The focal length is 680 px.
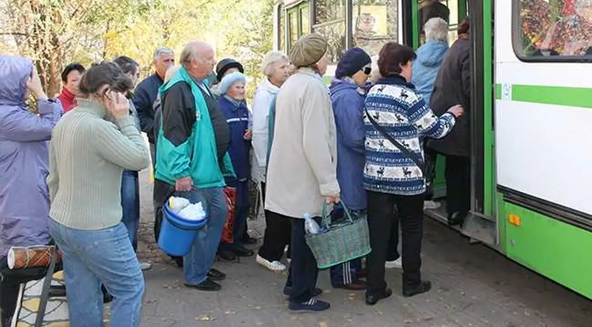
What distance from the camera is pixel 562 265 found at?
404cm

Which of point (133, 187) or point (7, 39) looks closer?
point (133, 187)

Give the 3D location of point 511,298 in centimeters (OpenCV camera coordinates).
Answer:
(158, 98, 500)

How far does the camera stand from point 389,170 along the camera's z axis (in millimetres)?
4598

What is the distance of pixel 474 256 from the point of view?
609 cm

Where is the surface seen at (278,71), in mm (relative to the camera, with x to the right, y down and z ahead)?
(-152, -807, 5992)

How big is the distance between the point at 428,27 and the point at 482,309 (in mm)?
2499

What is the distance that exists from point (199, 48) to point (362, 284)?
2.18 m

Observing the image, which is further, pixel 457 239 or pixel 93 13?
pixel 93 13

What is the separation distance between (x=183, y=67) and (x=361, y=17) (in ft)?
9.94

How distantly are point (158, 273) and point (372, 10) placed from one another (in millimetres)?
3506

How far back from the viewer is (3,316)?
13.8 ft

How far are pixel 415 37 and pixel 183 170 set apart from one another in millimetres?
3095

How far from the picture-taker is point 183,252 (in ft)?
16.2

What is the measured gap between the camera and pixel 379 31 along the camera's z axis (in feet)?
23.6

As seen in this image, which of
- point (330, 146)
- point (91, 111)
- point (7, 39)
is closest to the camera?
point (91, 111)

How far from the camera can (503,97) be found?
450cm

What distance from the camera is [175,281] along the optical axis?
5.59 meters

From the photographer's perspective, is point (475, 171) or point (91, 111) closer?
point (91, 111)

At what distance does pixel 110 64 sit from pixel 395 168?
2.02m

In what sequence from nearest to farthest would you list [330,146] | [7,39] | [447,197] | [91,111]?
[91,111], [330,146], [447,197], [7,39]

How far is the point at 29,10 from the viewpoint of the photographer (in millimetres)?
13531

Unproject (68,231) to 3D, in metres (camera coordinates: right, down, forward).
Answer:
(-1.14, 0.34, 3.41)
